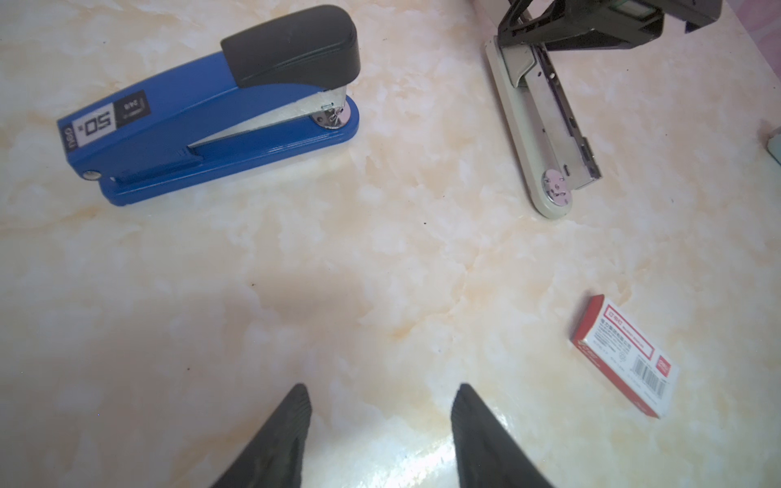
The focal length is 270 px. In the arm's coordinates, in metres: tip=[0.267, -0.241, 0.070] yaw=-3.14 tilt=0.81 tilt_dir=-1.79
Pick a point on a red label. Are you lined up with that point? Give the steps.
Red label: pixel (625, 358)
Where the gripper would land, going straight down: (352, 379)
Offset right in the image ≈ 0.184 m
Offset up in the image ≈ 0.008 m
Image right, in the arm's axes = (cos(yaw), sin(yaw)) = (cos(-3.14), sin(-3.14)) = (-1.000, -0.002)
Image up, in the arm's axes = (-sin(yaw), cos(yaw)) = (0.002, -1.000)
Move = offset right × image right + offset up × image up = 0.184 × (-1.000, -0.002) + 0.008 × (0.002, -1.000) = (-0.184, -0.008) m
New position = tip + move = (0.267, -0.241) + (-0.184, -0.008) = (0.083, -0.249) m
Distance to move = √((-0.184)² + (-0.008)²) = 0.184 m
Lined up (within 0.02 m)? 0.184 ≥ 0.02, so no
